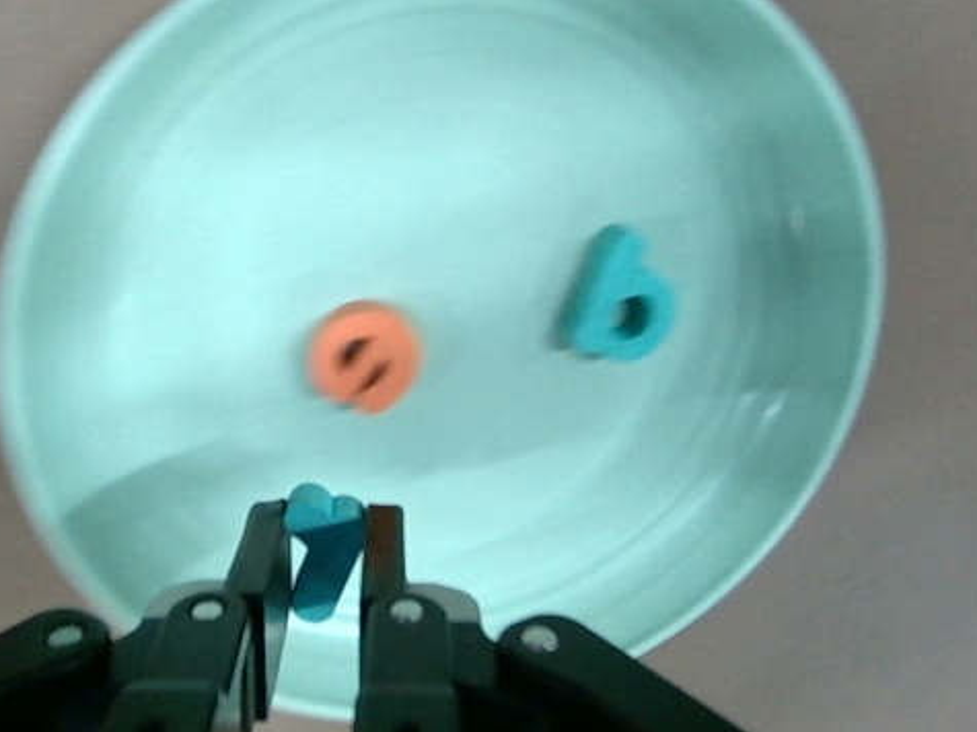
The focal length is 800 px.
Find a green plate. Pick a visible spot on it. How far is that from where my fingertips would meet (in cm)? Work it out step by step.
Where the fingertips would meet: pixel (331, 554), depth ~ 16.4 cm
Green plate: pixel (212, 161), depth ~ 17.4 cm
Ahead = object depth - fingertip depth = 17.4 - 16.4 = 1.0 cm
Right of the fingertips ~ -2.7 cm
Down from the fingertips ~ -8.2 cm
Total distance = sqrt(ahead**2 + right**2 + down**2) = sqrt(1.0**2 + (-2.7)**2 + (-8.2)**2) = 8.7 cm
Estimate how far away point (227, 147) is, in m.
0.17
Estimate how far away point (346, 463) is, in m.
0.20
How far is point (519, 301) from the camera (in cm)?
19.8
